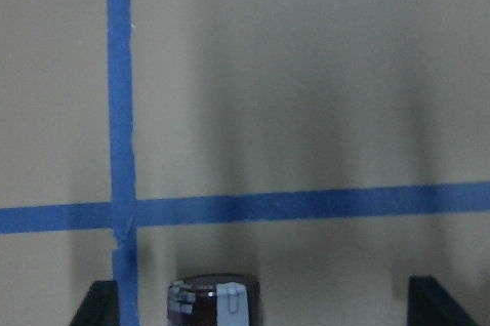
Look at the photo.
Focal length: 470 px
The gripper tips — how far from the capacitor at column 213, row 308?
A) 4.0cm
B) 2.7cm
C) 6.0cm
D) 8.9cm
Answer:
B
